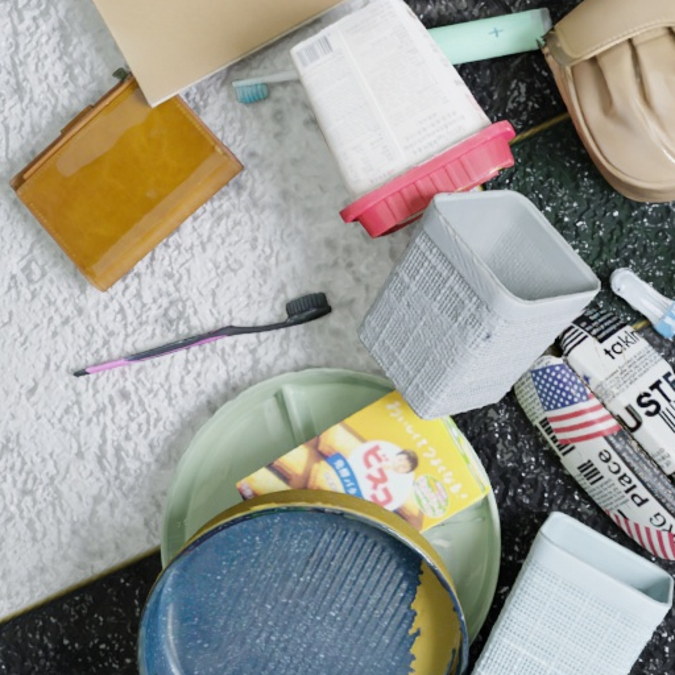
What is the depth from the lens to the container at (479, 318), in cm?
73.5
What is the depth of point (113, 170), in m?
0.811
